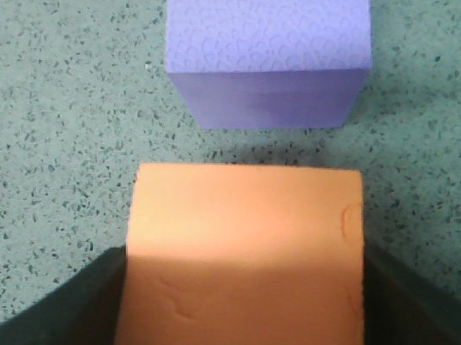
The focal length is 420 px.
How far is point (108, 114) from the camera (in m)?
0.19
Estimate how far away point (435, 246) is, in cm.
17.0
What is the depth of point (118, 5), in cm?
20.2
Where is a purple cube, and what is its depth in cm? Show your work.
Position in the image: (261, 56)
Opposite edges: (167, 57), (371, 57)
Size in the image = 371 − 167 = 204 px
Actual size ≈ 6.0 cm
Depth = focal length × actual size ÷ size in the image = 420 × 6.0 ÷ 204 = 12.4 cm
